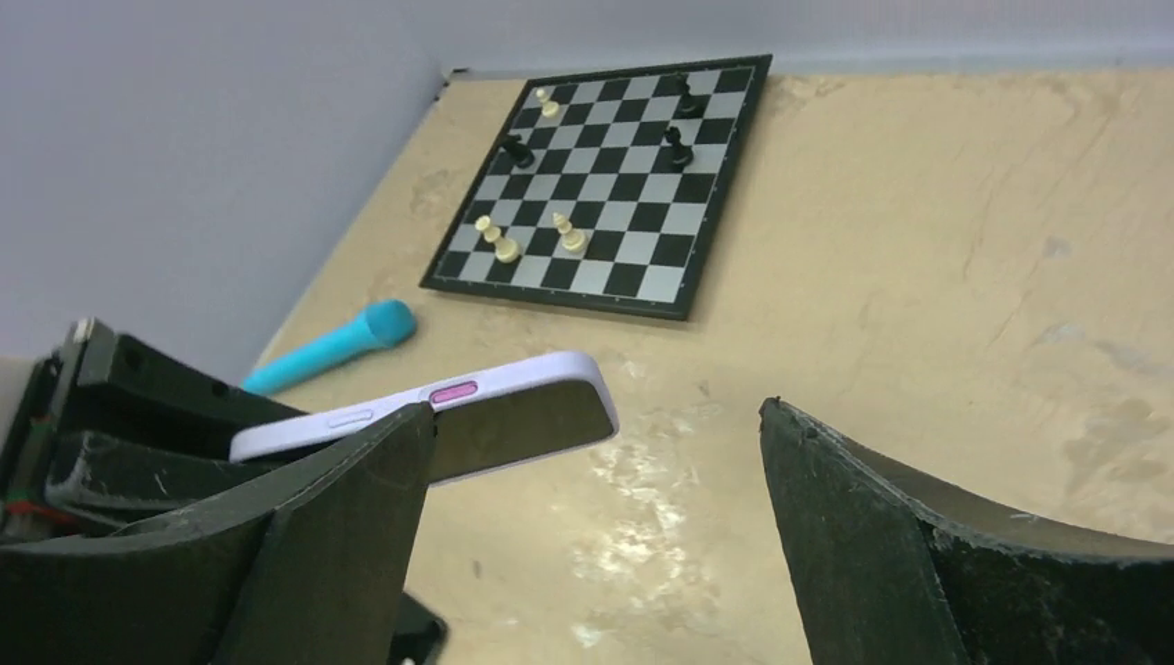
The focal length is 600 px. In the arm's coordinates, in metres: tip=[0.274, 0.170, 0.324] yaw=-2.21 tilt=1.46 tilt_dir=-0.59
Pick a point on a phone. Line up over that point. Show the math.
Phone: at (528, 409)
Spot straight below the gripper: (796, 646)
Gap right in the picture ≈ -0.047 m
Gap up in the picture ≈ 0.047 m
Picture right, in the arm's axes = (cos(yaw), sin(yaw)) = (cos(-2.21), sin(-2.21)) = (-0.597, -0.803)
Picture up, in the arm's axes = (-sin(yaw), cos(yaw)) = (0.803, -0.597)
Move = gap right · picture right + gap up · picture up = -0.047 · (-0.597, -0.803) + 0.047 · (0.803, -0.597) = (0.066, 0.010) m
New position = tip + move = (0.274, 0.170) + (0.066, 0.010) = (0.340, 0.180) m
Distance to move = √(0.066² + 0.010²) = 0.067 m
Lined up before the move (within 0.02 m)? 0.067 ≥ 0.02, so no
